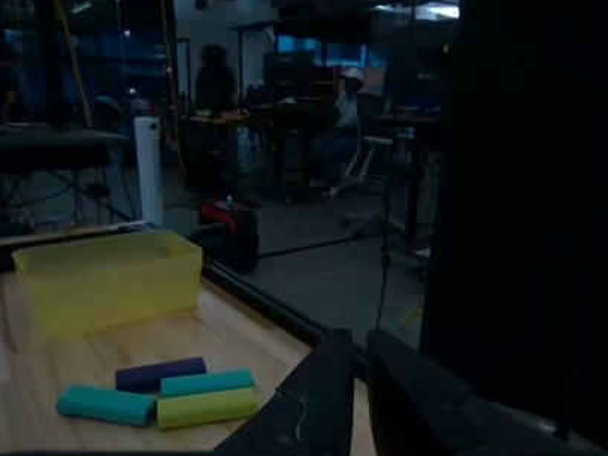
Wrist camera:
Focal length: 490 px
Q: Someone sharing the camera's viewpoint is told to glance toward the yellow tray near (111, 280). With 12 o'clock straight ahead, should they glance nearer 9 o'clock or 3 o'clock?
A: 9 o'clock
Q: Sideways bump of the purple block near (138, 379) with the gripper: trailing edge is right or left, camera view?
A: right
